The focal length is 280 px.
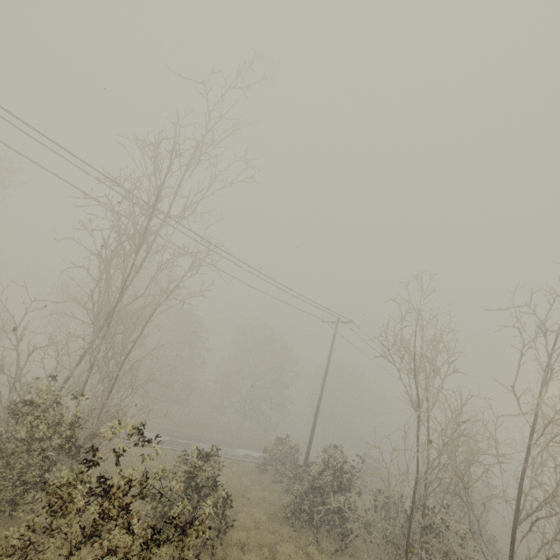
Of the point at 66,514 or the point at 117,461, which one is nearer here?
the point at 66,514

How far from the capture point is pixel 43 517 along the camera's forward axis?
7.68 m

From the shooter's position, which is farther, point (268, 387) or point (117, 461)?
point (268, 387)

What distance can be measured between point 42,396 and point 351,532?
1318 centimetres

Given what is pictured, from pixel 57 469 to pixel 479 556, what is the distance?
1107cm

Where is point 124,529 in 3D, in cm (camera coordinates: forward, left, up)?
(400, 222, -357)

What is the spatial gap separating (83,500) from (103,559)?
0.80 meters

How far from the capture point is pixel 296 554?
9984mm

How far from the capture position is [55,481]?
13.3ft

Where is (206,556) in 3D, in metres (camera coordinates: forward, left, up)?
(8.59, 2.27, -8.47)

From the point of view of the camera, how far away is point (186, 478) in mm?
9484

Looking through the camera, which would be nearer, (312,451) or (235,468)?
(235,468)

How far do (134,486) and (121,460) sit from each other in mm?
11910

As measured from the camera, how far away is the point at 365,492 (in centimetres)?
2472

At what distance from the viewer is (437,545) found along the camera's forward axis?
25.2ft

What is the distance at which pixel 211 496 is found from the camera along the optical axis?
30.4 feet

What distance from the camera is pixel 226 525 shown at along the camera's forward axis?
9555mm

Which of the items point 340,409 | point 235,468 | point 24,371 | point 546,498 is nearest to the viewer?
point 546,498

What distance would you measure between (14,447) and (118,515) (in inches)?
183

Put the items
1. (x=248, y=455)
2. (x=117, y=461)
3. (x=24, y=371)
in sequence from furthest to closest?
(x=24, y=371), (x=248, y=455), (x=117, y=461)
